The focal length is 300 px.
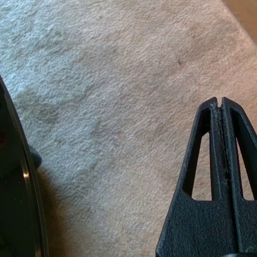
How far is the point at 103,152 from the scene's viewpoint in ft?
2.367

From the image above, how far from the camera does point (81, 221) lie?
703 millimetres

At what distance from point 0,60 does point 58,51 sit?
0.455 ft

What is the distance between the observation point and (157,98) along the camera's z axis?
72.1 centimetres

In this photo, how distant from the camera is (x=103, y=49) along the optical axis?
2.530 feet

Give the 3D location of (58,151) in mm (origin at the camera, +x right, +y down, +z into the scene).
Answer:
(-154, 52, 743)

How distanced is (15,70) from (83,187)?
0.332 m

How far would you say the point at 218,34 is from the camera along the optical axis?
0.724m

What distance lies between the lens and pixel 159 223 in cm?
66.7

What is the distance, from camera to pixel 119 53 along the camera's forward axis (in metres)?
0.761

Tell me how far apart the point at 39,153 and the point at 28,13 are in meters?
0.360

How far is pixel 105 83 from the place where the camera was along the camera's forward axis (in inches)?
29.63

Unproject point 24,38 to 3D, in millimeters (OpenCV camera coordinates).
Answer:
(-251, -222, 816)

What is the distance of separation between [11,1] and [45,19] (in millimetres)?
105

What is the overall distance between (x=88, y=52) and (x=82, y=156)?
0.255 meters

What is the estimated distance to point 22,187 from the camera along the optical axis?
0.281 metres

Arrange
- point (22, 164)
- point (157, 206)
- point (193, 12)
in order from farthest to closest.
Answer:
point (193, 12), point (157, 206), point (22, 164)

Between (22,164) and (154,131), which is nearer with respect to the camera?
(22,164)

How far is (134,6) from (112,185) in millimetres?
449

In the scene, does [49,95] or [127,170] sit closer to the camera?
[127,170]

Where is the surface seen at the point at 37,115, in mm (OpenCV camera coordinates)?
(-205, -30, 770)

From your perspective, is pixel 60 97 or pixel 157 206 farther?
pixel 60 97

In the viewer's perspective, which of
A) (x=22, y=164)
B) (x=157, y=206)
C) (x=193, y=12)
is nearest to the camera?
(x=22, y=164)
